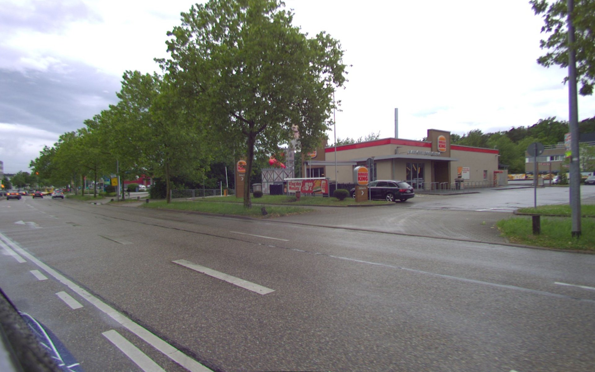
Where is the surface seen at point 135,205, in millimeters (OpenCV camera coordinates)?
(-17037, 2172, 33414)

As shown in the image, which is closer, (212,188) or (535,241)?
(535,241)

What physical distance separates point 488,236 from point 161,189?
39496 mm

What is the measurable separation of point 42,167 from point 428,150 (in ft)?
242

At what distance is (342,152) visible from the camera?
1385 inches

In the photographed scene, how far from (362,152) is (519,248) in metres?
25.5

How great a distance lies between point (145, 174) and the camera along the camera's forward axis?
38.4 metres

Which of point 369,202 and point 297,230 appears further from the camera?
point 369,202

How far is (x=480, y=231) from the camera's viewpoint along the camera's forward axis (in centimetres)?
997

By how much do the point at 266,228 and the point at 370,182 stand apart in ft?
30.9

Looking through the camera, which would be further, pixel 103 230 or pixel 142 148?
pixel 142 148

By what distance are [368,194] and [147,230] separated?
13.8 meters

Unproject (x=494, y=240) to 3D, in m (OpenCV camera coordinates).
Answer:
(5.65, 1.51, 8.67)

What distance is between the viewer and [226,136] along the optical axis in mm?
22336

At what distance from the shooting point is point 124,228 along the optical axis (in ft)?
42.5

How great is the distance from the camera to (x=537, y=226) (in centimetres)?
832

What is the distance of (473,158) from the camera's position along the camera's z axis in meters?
40.0

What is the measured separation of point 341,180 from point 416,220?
74.0ft

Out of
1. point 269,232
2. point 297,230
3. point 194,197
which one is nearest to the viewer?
point 269,232

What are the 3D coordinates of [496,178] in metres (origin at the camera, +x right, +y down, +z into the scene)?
(27.76, -0.85, 42.21)

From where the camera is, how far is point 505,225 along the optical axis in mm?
10142

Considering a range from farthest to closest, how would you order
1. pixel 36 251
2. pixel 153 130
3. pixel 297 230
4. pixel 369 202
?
pixel 153 130 → pixel 369 202 → pixel 297 230 → pixel 36 251

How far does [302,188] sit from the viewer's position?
25137 millimetres
